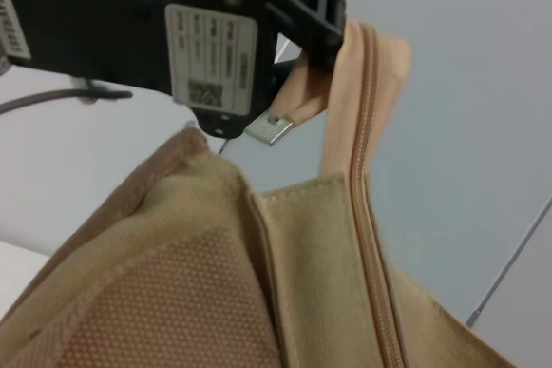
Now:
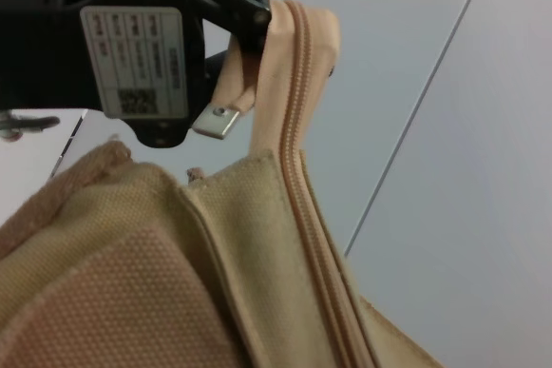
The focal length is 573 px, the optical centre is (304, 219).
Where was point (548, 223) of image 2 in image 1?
out of view
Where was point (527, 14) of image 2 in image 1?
out of view
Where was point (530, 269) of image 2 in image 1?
out of view
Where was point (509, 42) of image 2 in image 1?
out of view
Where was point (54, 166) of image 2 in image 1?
hidden
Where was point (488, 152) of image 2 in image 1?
out of view
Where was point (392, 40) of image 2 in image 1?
out of view
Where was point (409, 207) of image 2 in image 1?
out of view
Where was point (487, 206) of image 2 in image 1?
out of view
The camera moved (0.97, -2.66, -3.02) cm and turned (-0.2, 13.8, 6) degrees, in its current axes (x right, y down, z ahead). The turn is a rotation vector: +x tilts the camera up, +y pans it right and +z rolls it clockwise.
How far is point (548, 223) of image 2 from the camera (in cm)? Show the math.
Same point in image 1: out of view, so can't triangulate
Depth ≈ 48.1 cm
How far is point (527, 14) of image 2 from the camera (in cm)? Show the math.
Same point in image 1: out of view, so can't triangulate
Depth ≈ 53.1 cm
